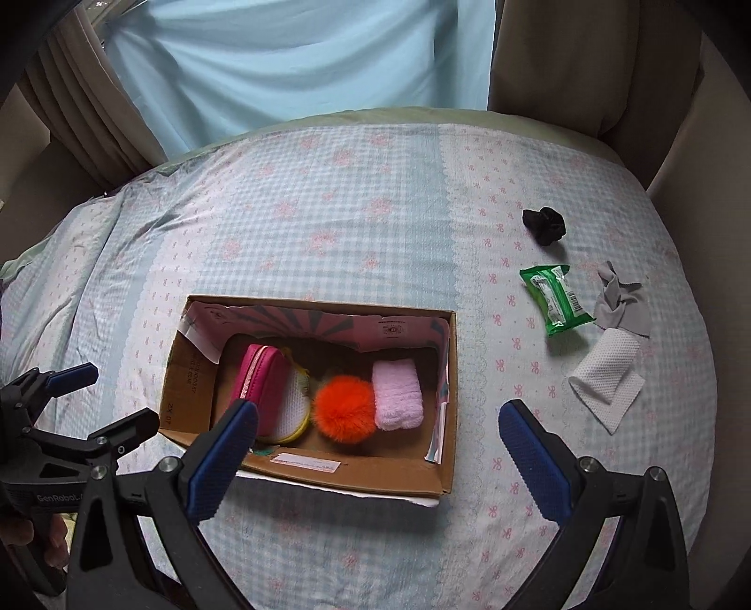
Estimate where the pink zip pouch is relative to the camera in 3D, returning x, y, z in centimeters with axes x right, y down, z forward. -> (-11.8, 6.2, 27.0)
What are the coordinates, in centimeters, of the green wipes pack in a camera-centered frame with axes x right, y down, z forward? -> (22.4, -2.5, 30.7)
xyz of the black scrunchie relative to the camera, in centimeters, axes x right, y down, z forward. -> (25.2, -14.3, 36.1)
